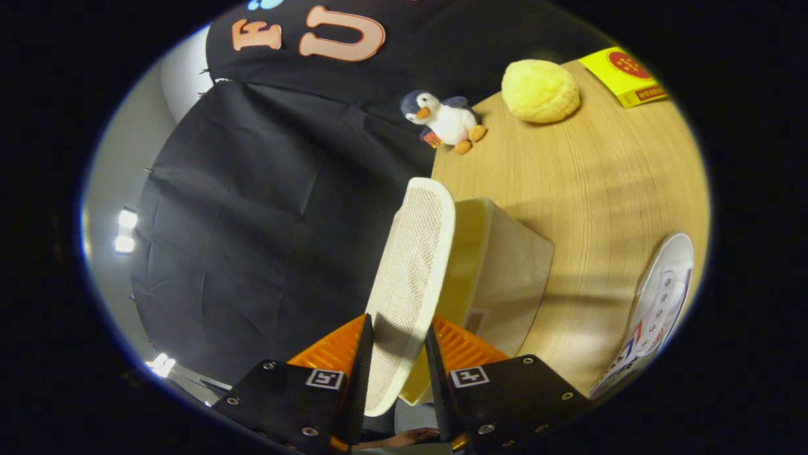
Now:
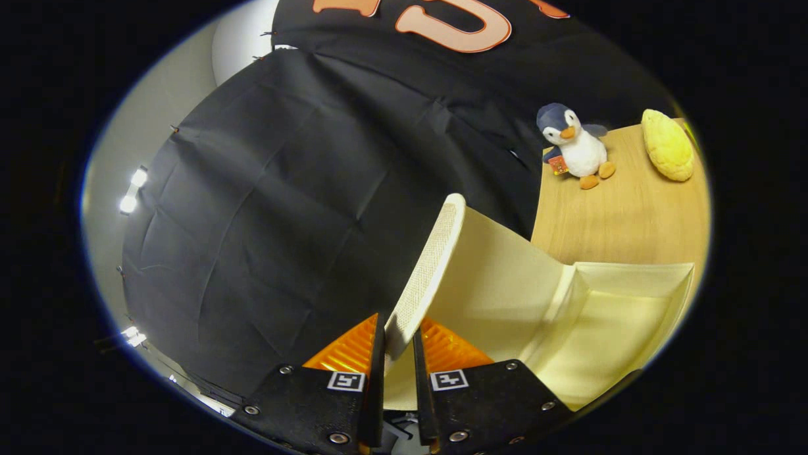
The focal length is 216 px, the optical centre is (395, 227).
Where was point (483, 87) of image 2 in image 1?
[384, 85]
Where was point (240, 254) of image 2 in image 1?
[222, 258]
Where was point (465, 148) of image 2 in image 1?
[382, 140]
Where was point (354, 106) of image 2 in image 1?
[285, 124]
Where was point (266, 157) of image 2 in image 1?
[227, 179]
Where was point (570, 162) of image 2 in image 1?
[439, 135]
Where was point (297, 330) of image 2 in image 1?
[276, 311]
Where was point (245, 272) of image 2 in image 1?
[229, 271]
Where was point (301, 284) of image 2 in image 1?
[270, 272]
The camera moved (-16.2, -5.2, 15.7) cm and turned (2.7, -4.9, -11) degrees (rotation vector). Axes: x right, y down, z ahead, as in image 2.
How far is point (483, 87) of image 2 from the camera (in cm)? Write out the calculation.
Same point in image 1: (384, 85)
Lens distortion: too large to triangulate
Depth by eye ≈ 52.7 cm
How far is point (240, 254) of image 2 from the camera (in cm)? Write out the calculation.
Same point in image 1: (222, 258)
Lens distortion: too large to triangulate
Depth by eye ≈ 53.2 cm
